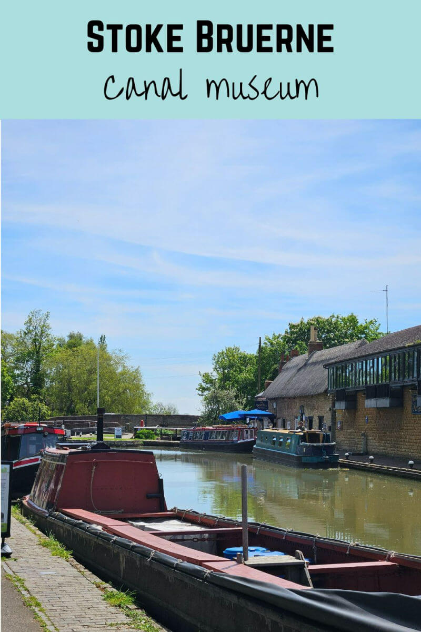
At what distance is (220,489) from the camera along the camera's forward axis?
26.5 metres

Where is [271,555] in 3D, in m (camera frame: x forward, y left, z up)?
(7.75, -0.67, -2.63)

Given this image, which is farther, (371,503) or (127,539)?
(371,503)

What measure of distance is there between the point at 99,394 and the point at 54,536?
59896mm

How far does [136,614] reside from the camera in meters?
6.80

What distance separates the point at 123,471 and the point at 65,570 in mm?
3765

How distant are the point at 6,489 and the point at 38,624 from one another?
2.19 m

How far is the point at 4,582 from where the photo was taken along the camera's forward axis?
7777mm

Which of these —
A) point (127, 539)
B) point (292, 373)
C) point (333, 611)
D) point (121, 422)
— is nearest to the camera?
point (333, 611)

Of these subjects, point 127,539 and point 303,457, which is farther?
point 303,457

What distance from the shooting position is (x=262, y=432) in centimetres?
4297

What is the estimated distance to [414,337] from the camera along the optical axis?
1369 inches

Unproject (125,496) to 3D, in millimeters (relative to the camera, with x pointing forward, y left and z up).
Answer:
(12430, 1493, -3166)

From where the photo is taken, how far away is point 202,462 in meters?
42.2

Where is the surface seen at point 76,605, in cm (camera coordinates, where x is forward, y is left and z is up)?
(692, 132, -283)

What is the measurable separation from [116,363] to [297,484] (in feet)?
153

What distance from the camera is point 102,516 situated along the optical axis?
36.3ft

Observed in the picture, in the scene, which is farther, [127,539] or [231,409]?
[231,409]

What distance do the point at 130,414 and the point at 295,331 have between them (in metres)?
19.7

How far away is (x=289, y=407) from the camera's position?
2181 inches

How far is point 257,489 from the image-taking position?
27.1m

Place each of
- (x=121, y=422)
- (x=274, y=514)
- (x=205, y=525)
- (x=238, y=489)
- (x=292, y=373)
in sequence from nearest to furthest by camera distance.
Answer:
(x=205, y=525) < (x=274, y=514) < (x=238, y=489) < (x=292, y=373) < (x=121, y=422)

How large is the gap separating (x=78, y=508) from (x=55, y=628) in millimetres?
6284
